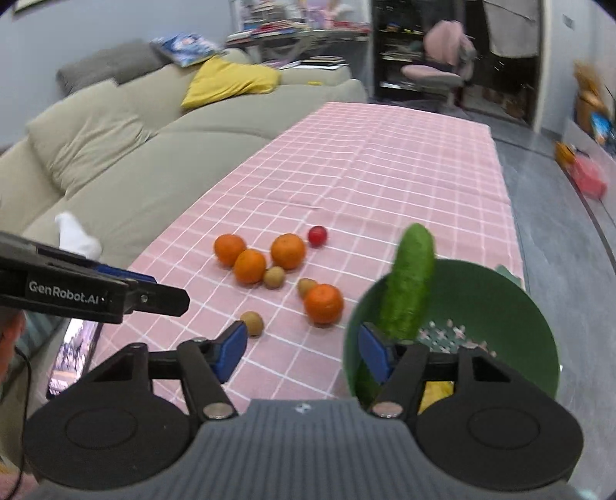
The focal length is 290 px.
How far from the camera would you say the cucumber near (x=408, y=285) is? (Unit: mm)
220 mm

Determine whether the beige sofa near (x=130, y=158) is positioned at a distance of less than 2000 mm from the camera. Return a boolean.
true

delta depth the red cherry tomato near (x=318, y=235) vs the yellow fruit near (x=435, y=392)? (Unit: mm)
213 mm

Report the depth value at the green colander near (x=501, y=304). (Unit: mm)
238 mm

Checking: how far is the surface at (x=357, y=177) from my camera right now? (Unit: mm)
530 mm

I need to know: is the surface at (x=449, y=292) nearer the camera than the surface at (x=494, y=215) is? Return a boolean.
true

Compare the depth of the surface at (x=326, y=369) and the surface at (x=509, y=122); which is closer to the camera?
the surface at (x=326, y=369)

